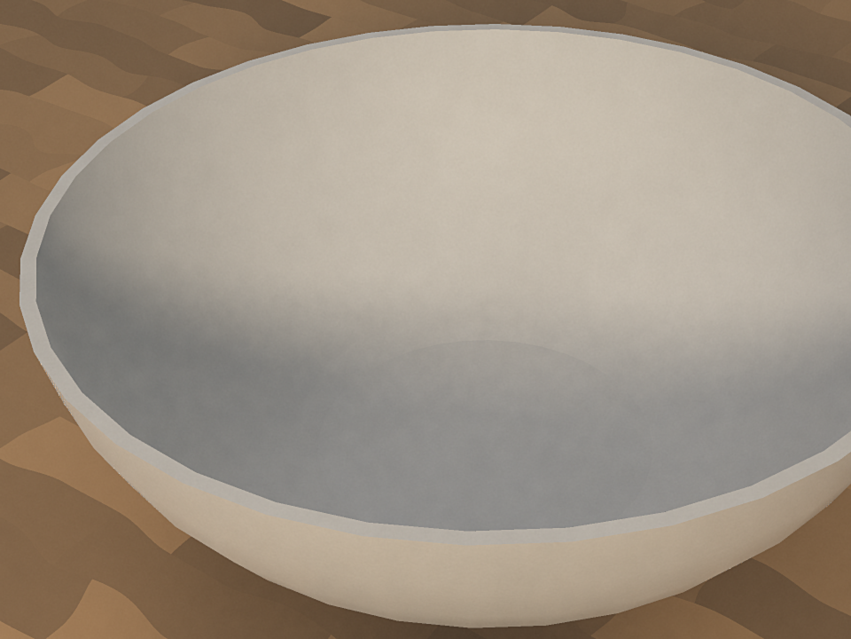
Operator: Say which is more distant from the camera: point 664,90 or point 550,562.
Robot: point 664,90
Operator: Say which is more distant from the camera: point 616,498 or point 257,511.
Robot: point 616,498
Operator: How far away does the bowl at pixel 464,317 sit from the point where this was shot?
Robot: 14.3 inches
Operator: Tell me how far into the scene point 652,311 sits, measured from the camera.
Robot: 13.9 inches
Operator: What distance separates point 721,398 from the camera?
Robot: 13.0 inches
